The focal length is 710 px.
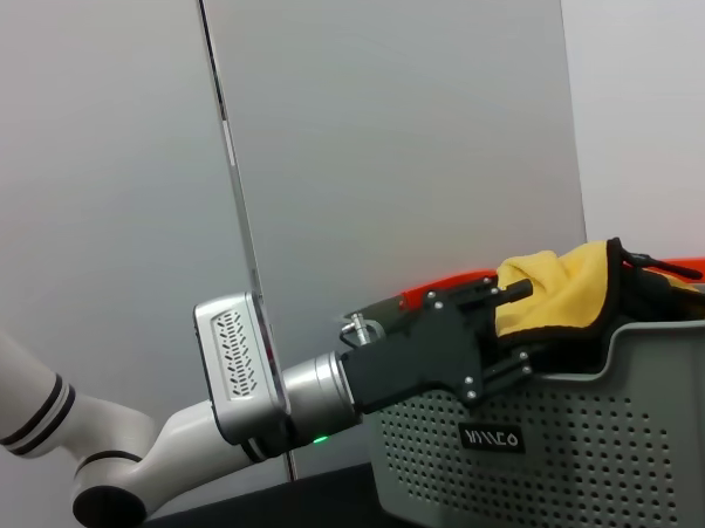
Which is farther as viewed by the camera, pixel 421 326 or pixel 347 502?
pixel 347 502

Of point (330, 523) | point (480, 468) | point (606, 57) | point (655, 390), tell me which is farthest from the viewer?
point (606, 57)

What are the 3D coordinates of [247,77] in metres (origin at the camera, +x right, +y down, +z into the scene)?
(-0.108, -0.192, 0.736)

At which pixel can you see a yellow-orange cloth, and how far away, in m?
(562, 292), 0.497 m

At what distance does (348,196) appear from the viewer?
2.506 ft

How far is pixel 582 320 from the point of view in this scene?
479 millimetres

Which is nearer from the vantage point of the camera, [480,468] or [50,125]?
[480,468]

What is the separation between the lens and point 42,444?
1.493 feet

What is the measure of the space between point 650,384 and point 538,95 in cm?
43.2

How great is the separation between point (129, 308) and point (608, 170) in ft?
1.736

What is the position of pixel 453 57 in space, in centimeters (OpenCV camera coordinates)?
(10.9, -22.2, 76.8)

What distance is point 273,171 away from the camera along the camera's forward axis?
0.749m

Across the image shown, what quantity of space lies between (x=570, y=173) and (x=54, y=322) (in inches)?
22.59

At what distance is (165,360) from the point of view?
2.453ft

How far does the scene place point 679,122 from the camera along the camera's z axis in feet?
2.300

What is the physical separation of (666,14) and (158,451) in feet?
1.993

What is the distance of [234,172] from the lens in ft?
2.437

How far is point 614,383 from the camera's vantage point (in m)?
0.456
